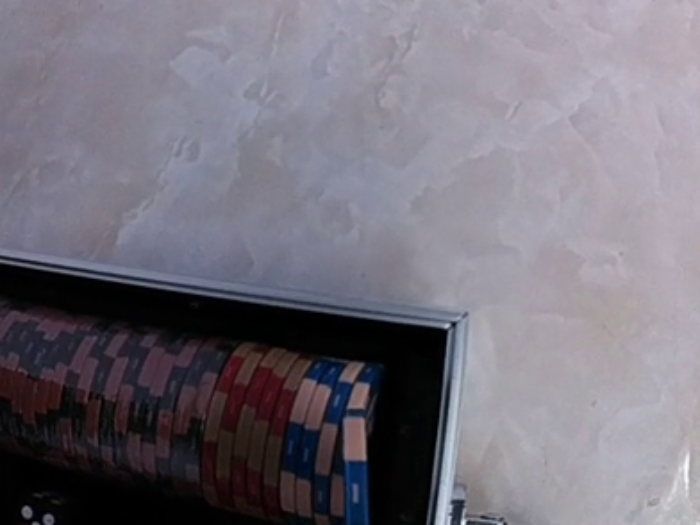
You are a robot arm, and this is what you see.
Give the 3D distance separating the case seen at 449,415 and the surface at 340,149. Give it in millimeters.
88 mm.
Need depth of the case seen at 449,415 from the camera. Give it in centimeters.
13.1 cm.
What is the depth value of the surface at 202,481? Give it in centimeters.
12.4 cm.
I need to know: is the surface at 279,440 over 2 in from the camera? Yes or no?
Yes.
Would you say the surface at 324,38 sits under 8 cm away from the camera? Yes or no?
No.
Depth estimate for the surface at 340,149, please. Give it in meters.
0.184 m.
